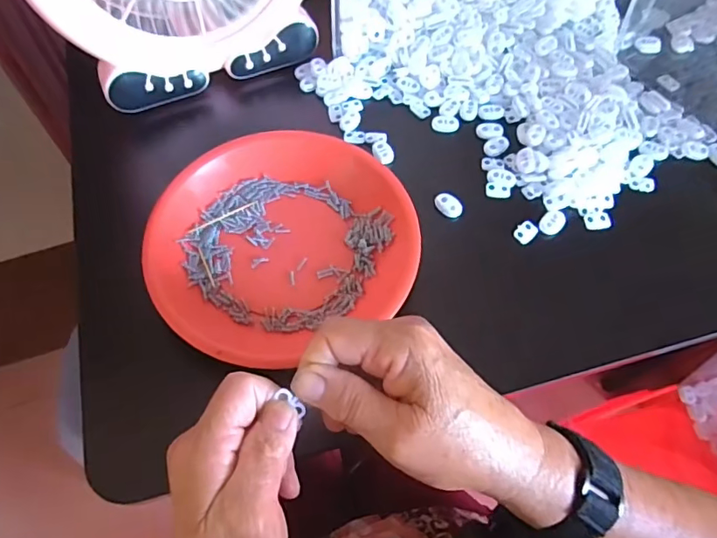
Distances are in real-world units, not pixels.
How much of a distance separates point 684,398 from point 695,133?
13.71 inches

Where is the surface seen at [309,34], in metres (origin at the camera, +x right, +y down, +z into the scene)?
(-0.046, -0.218, 0.469)

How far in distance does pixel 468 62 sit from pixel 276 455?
386 mm

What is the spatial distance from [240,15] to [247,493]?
38.5 cm

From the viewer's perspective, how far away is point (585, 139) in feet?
1.429

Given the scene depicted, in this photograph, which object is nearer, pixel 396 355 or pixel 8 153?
pixel 396 355

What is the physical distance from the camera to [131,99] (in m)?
0.428

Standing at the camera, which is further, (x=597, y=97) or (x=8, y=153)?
(x=8, y=153)

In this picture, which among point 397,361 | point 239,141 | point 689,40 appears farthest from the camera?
point 689,40

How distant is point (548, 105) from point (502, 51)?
6.8cm

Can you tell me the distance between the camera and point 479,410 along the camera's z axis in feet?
0.802

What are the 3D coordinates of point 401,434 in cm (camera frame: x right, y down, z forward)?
(1.9, 7.6, 23.3)

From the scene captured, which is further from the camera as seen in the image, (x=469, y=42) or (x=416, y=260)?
(x=469, y=42)

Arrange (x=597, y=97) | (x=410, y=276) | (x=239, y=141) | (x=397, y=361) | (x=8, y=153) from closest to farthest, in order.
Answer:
(x=397, y=361), (x=410, y=276), (x=239, y=141), (x=597, y=97), (x=8, y=153)

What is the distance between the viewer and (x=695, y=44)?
19.72 inches

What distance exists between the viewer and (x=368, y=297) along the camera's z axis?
36.3 cm

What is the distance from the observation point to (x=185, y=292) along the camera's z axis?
1.173 feet

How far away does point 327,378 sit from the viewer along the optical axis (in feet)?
0.821

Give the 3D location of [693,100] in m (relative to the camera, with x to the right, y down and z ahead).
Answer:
(0.291, -0.147, 0.467)

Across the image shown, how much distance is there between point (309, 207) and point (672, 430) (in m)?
0.532

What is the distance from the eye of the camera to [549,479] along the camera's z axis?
0.252 metres

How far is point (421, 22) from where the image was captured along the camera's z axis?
47.3 cm

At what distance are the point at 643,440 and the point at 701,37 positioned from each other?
1.492ft
